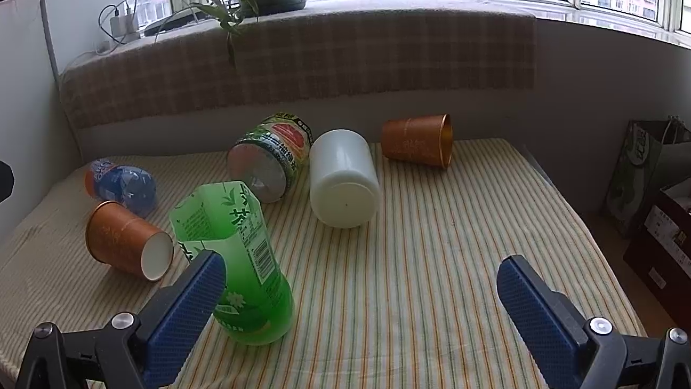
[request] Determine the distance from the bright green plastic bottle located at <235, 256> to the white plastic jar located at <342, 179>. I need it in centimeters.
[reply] 14.7
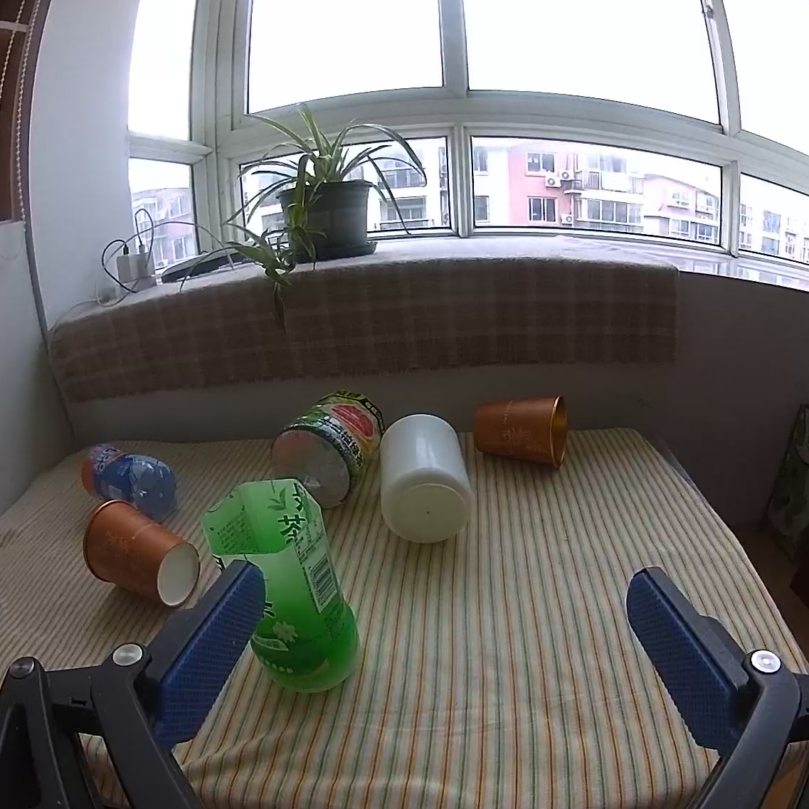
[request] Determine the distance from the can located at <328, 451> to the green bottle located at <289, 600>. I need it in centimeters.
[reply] 18.2
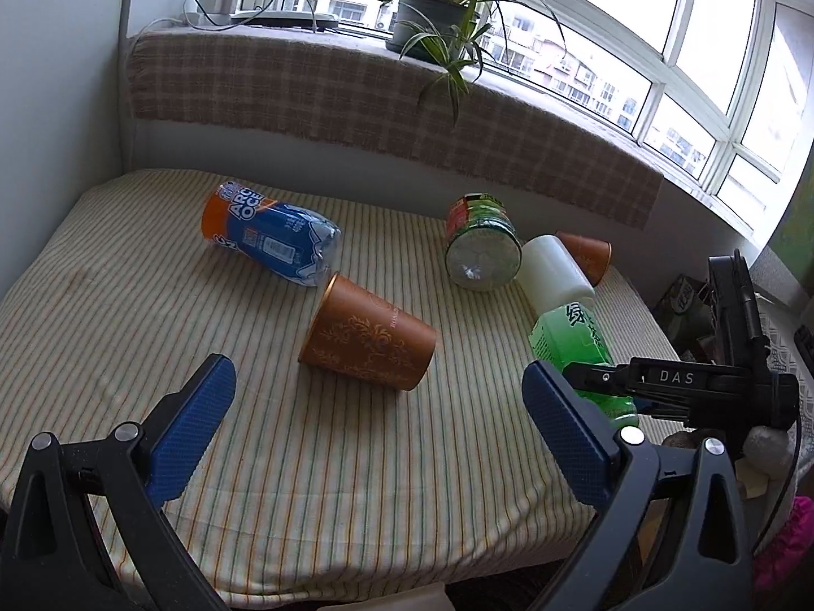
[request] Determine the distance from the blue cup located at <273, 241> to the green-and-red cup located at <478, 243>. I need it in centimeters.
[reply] 19.8
